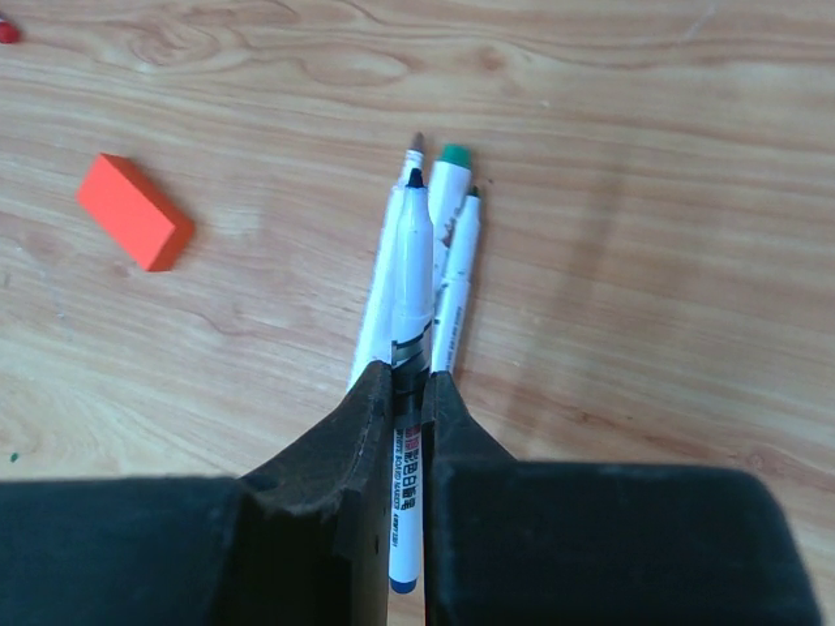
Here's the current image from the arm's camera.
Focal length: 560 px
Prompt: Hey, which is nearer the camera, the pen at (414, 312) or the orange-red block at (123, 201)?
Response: pen

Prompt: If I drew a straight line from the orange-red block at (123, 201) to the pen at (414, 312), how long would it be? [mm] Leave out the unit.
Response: 167

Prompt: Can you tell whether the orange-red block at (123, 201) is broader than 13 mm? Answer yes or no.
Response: Yes

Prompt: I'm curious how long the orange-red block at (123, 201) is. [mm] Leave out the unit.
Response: 53

